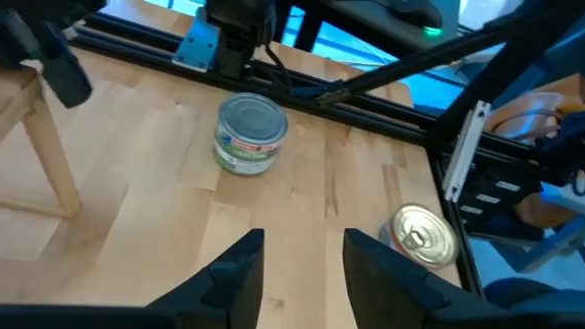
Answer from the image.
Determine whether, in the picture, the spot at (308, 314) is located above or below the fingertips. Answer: below
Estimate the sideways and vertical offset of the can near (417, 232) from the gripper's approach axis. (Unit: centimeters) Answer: 15.4cm to the right, then 12.3cm down
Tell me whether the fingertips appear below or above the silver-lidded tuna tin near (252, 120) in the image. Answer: below
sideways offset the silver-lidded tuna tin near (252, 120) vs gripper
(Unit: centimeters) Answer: 3.6cm to the left
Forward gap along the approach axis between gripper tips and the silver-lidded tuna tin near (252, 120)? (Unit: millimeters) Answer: approx. 287mm
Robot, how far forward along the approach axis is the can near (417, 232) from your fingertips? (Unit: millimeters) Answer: approx. 241mm
